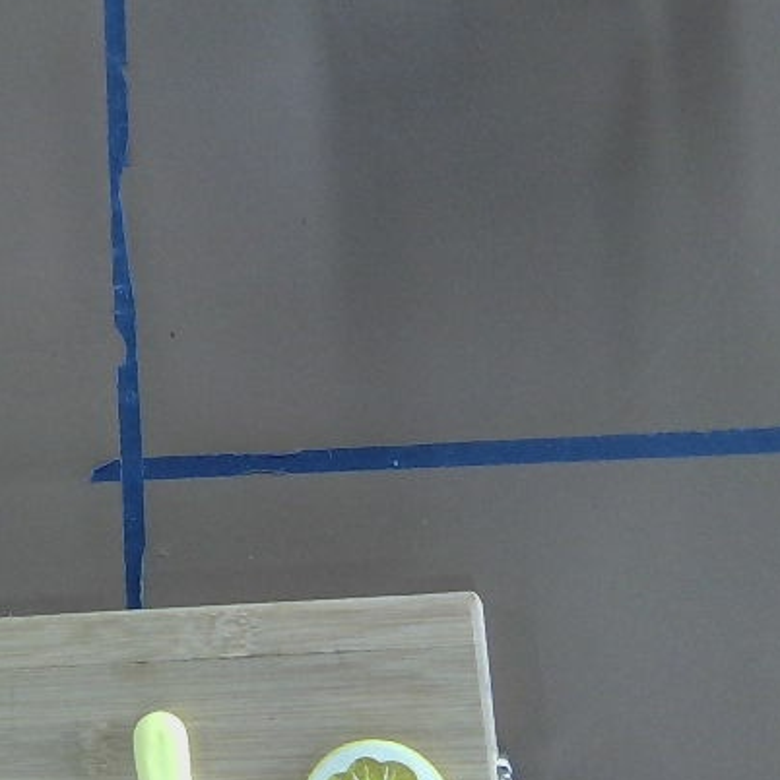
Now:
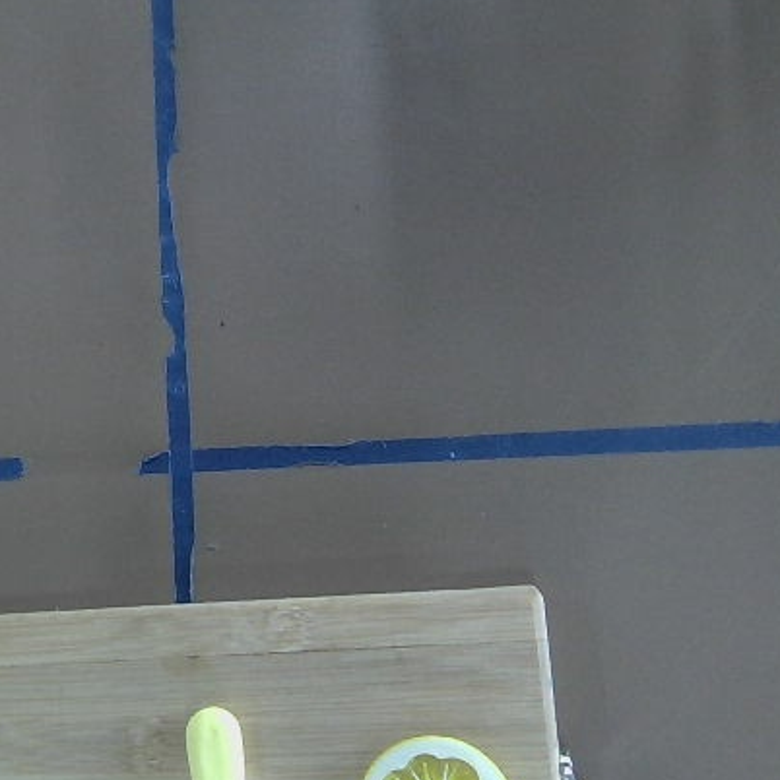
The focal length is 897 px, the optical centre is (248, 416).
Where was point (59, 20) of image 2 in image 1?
[14, 36]
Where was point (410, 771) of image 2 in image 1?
[351, 774]
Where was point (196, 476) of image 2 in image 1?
[147, 484]
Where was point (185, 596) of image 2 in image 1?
[135, 602]
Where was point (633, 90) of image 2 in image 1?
[570, 107]
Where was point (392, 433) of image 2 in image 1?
[338, 442]
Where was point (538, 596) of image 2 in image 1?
[477, 602]
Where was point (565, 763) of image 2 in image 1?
[503, 766]
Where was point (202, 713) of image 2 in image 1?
[150, 717]
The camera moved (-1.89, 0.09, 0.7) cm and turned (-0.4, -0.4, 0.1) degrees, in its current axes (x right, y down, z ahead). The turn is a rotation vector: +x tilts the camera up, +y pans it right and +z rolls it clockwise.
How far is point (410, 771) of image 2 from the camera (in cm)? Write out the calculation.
Match in image 1: (351, 774)
Lens distortion: small
Without the rotation = (351, 774) rotated by (0.4, 0.4, -0.1) degrees = (358, 767)
Disparity in x = 358 − 410 = -52 px
Pixels from centre = 358 − 248 = 110 px
Depth = (focal length × move right − pixels from centre × move ahead) ÷ disparity = (897 × (-1.89) − 110 × 0.7) ÷ (-52) = (-1695.33 − 77) ÷ (-52) = -1772.33 ÷ (-52) = 34.1 cm
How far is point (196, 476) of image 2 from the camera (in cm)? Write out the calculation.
Match in image 1: (147, 484)
Lens distortion: small
Without the rotation = (147, 484) rotated by (0.4, 0.4, -0.1) degrees = (153, 478)
Disparity in x = 153 − 196 = -43 px
Pixels from centre = 153 − 248 = -95 px
Depth = (focal length × move right − pixels from centre × move ahead) ÷ disparity = (897 × (-1.89) − (-95) × 0.7) ÷ (-43) = (-1695.33 − (-66.5)) ÷ (-43) = -1628.83 ÷ (-43) = 37.9 cm
